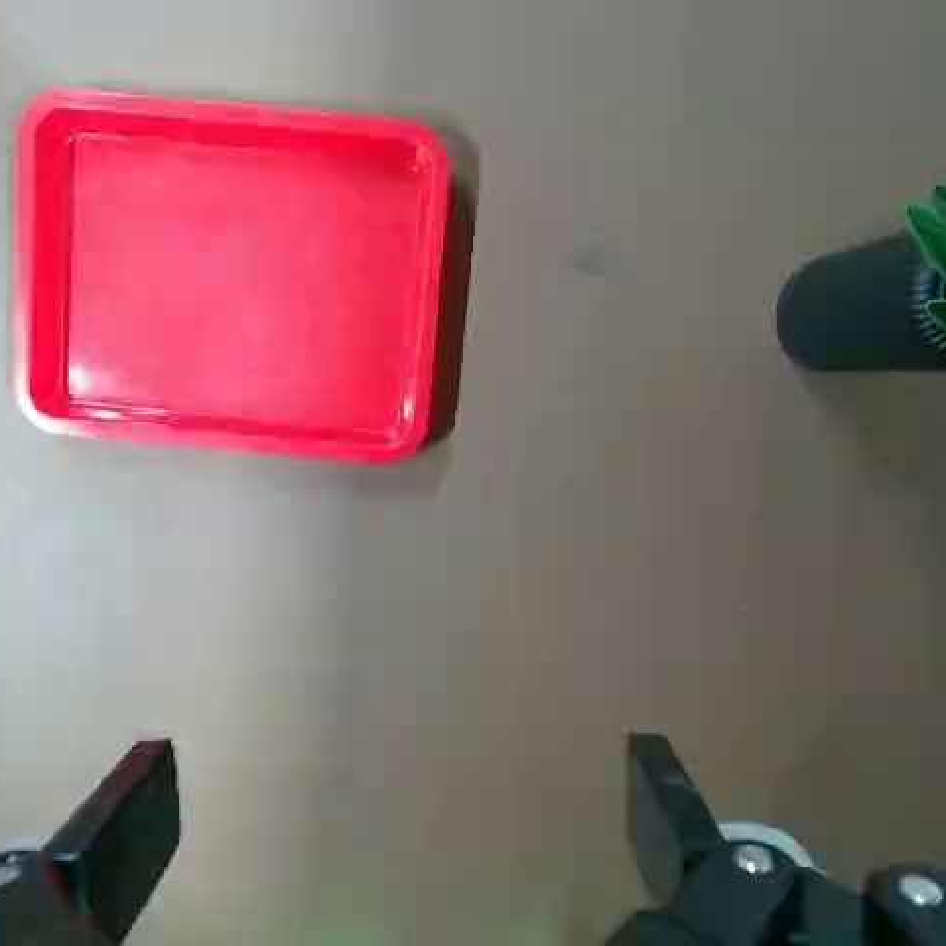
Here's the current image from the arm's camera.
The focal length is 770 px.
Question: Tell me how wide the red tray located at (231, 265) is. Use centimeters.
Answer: ~32.9 centimeters.

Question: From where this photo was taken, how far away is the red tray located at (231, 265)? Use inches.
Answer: ~24.4 inches.

